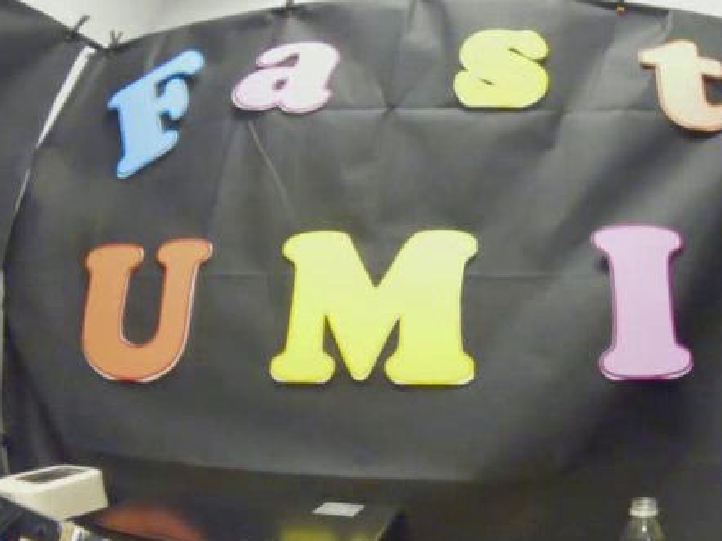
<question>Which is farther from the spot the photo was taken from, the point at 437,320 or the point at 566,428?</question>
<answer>The point at 437,320</answer>
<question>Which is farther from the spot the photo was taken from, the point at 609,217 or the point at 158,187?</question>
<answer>The point at 158,187</answer>
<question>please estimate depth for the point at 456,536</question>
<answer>29.7 inches</answer>
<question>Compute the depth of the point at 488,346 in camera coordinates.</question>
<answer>33.2 inches</answer>
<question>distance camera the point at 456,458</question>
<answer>31.4 inches</answer>
